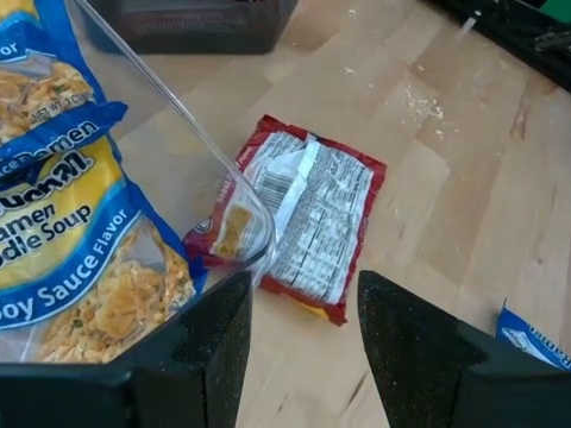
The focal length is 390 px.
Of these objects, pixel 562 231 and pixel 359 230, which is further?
pixel 562 231

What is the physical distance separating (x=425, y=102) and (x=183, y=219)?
31.6cm

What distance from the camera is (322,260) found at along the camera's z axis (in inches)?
10.15

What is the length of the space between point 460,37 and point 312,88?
0.30 m

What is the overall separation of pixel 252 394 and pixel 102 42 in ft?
1.00

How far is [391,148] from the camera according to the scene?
38.3cm

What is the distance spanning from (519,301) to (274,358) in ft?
0.76

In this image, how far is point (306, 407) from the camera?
23.4cm

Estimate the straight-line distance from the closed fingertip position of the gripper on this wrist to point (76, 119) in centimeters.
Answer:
13.8

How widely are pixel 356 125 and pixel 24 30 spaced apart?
0.28 meters

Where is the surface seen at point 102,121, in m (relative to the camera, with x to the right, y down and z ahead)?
(-0.089, -0.045, 0.183)

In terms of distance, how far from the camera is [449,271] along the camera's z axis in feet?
1.08

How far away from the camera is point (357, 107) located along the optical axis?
1.304ft

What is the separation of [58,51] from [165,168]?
107mm

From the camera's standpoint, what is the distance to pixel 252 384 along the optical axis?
0.23 meters

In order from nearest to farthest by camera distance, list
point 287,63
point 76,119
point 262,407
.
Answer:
1. point 76,119
2. point 262,407
3. point 287,63

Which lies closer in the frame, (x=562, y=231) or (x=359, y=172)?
(x=359, y=172)

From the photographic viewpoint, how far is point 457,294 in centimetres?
32.0

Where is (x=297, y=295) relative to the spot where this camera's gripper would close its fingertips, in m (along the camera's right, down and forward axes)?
(0.003, 0.033, 0.144)

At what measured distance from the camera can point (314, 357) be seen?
252mm

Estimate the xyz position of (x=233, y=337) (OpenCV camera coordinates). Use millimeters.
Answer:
(-11, 25, 78)

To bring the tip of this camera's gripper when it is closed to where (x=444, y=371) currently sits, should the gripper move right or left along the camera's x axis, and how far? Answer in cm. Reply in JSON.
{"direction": "right", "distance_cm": 2.1}

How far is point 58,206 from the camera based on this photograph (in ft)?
0.60

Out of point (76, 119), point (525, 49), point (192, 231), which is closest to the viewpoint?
point (76, 119)

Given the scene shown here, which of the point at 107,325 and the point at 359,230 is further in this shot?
the point at 359,230

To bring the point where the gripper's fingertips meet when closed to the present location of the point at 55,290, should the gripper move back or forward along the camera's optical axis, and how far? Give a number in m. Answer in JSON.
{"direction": "forward", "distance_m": 0.064}

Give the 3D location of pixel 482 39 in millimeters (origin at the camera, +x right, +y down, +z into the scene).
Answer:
(286, -254, 573)
